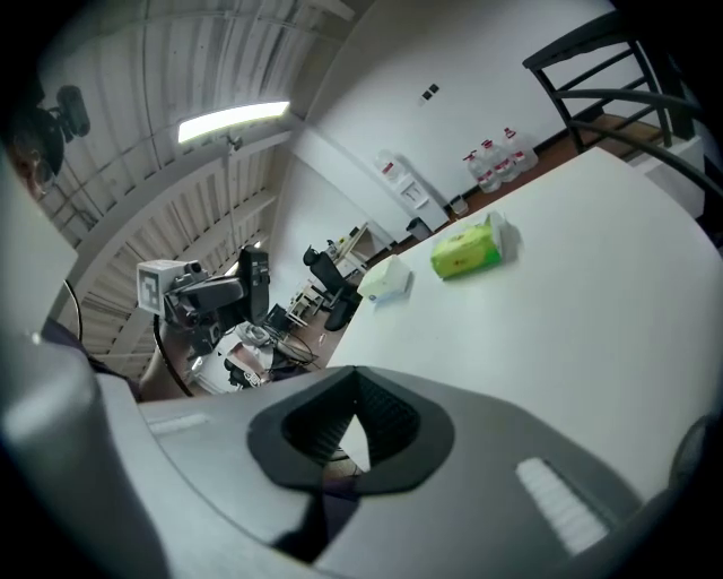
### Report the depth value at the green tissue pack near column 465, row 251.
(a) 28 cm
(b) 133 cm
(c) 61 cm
a

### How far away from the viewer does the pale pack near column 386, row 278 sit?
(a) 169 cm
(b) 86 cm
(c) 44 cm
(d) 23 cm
c

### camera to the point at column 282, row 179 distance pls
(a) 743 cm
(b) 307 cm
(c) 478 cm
b

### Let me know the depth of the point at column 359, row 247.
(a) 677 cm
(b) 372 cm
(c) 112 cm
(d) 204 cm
b

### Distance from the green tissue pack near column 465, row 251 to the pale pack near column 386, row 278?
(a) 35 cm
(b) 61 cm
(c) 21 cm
c

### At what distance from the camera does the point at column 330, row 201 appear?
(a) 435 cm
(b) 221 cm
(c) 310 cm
c

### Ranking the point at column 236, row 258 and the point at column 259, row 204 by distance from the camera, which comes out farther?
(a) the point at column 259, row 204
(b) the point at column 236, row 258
b

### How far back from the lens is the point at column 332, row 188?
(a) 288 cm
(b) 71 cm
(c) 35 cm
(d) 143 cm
a

